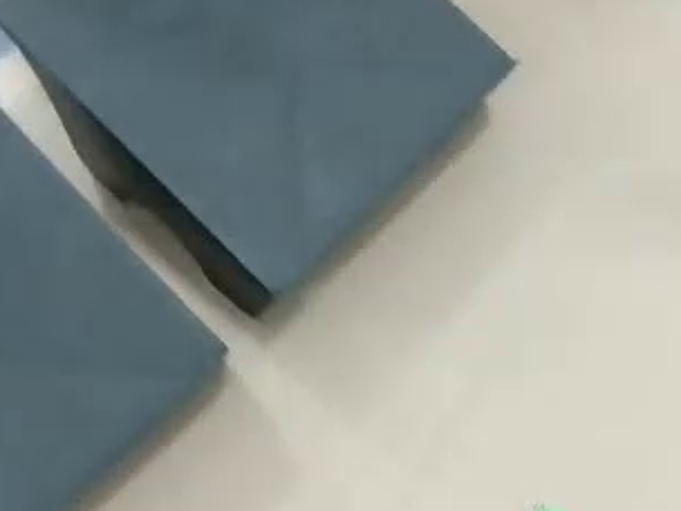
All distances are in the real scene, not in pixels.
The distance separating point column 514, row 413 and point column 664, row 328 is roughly 115 millimetres.
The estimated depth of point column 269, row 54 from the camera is 458 millimetres.
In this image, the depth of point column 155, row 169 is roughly 427 millimetres.
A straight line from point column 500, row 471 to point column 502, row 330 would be 85 millimetres long.
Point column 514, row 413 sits 461 millimetres from the camera.
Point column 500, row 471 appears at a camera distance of 448 millimetres.
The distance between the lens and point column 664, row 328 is 483 millimetres.
